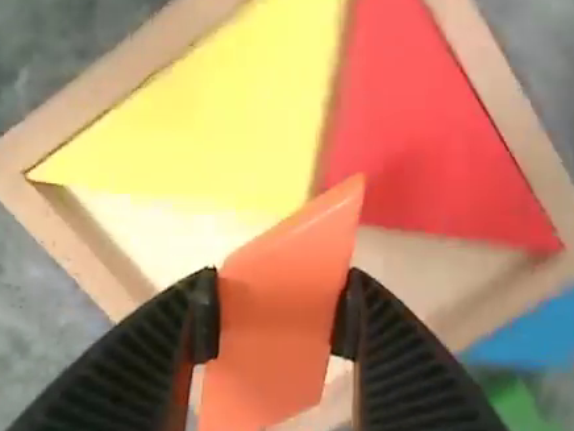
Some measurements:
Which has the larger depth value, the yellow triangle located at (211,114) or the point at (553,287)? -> the point at (553,287)
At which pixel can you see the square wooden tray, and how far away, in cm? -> (158,16), 14 cm
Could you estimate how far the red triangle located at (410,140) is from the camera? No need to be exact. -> 15 cm
